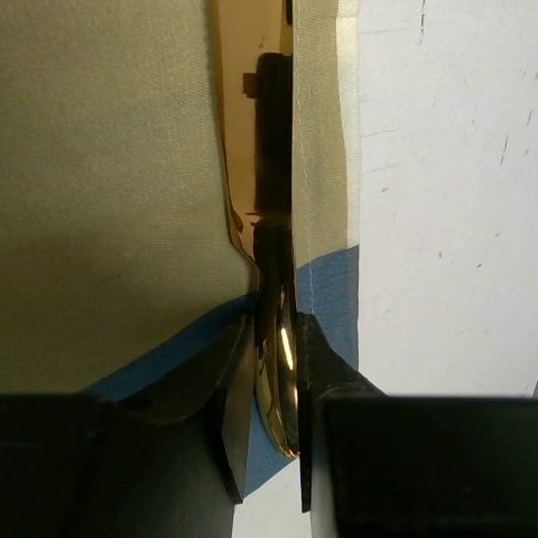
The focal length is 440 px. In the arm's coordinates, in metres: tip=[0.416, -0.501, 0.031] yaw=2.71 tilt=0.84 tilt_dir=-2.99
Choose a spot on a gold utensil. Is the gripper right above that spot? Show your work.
Gold utensil: at (253, 30)
Going straight down, the gripper lands at: (276, 322)
Offset right in the image: about -0.006 m
Offset up in the image: about 0.087 m
Image right, in the arm's axes = (cos(yaw), sin(yaw)) = (cos(2.71), sin(2.71)) = (-0.908, 0.418)
Image up, in the arm's axes = (-sin(yaw), cos(yaw)) = (-0.418, -0.908)
Move = offset right * image right + offset up * image up = -0.006 * (-0.908, 0.418) + 0.087 * (-0.418, -0.908) = (-0.031, -0.082) m
Target = tip + move = (0.416, -0.501) + (-0.031, -0.082) = (0.385, -0.583) m
Distance to move = sqrt((-0.031)^2 + (-0.082)^2) = 0.088 m
Lined up (within 0.02 m)? 0.088 >= 0.02, so no
